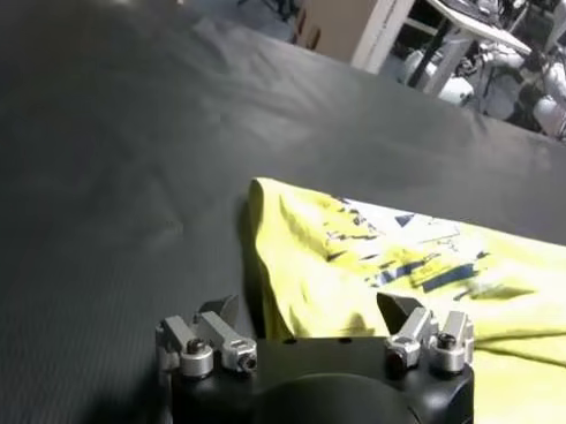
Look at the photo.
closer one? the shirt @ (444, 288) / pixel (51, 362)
Pixel (51, 362).

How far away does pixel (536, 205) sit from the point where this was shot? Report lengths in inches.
18.8in.

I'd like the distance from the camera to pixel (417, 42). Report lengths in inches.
148.7in.

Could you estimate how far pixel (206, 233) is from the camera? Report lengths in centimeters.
26.3cm.

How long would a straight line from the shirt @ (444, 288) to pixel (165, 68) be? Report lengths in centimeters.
34.0cm.

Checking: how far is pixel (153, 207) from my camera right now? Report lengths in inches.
10.4in.

